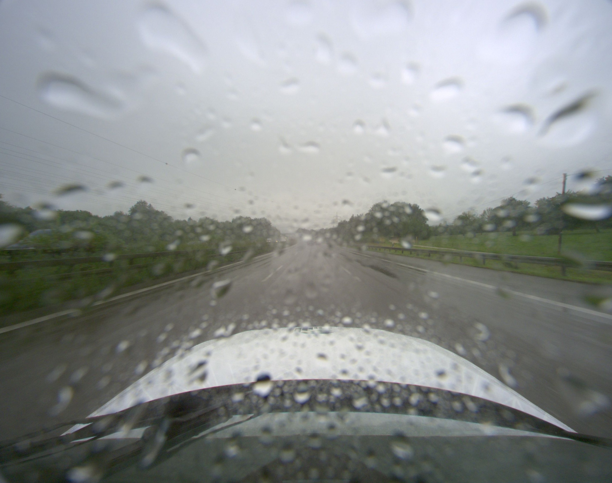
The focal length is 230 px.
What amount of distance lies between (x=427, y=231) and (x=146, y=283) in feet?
272

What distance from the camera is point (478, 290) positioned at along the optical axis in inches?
263

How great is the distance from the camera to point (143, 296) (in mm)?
8654

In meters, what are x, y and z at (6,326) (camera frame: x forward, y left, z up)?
(4.79, 6.37, -1.79)

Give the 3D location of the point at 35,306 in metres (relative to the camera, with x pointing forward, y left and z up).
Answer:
(5.34, 6.40, -1.52)

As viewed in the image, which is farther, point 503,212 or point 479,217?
point 479,217

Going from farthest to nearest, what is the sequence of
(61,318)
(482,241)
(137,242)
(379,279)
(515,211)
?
(515,211) → (482,241) → (137,242) → (379,279) → (61,318)

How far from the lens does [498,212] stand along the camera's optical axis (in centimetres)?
6078

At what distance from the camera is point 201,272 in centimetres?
1179

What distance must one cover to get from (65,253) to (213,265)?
6951mm

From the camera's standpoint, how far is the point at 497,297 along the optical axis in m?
5.73

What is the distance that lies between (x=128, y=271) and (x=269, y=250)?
26991mm

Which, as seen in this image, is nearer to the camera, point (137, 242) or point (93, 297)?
point (93, 297)

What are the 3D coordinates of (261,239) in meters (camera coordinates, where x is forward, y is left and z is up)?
(41.22, 8.85, 0.02)

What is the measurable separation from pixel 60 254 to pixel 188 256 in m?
5.15

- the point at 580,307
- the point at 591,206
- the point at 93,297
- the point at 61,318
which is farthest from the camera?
the point at 591,206

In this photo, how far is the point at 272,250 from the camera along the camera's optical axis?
37196mm

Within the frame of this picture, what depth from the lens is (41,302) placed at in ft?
18.0

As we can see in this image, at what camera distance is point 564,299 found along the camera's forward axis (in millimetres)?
5510

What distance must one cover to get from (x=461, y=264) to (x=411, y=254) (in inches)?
351

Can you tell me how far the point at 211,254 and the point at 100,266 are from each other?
7.30 meters

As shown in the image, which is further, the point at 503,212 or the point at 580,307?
the point at 503,212

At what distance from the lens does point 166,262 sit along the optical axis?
33.5 feet
